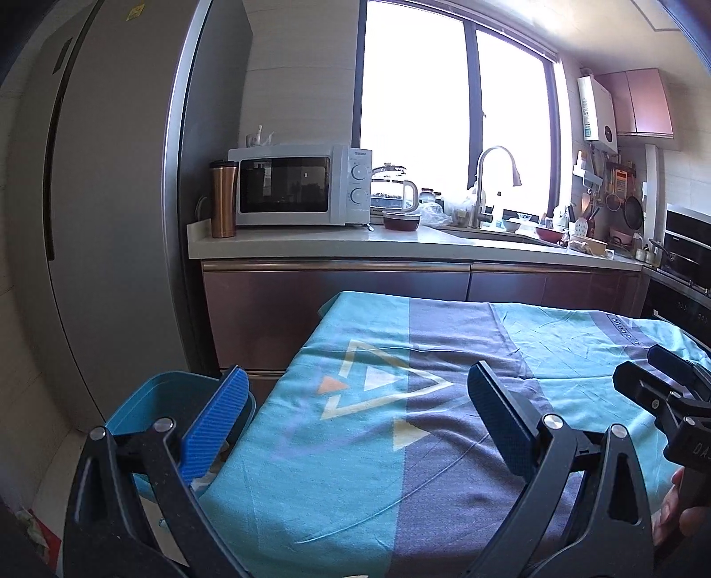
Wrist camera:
What is the depth value of the microwave seen at (x=298, y=185)?
Options: 0.758 m | 0.357 m
Answer: 0.758 m
Between the blue bin seen at (x=169, y=400) and the kitchen counter seen at (x=400, y=245), which is nearer the lens?
Options: the blue bin | the kitchen counter
Answer: the blue bin
How much farther from the camera is the point at (x=493, y=70) than the point at (x=577, y=387)?
Options: 1.338 m | 0.882 m
Answer: 0.882 m
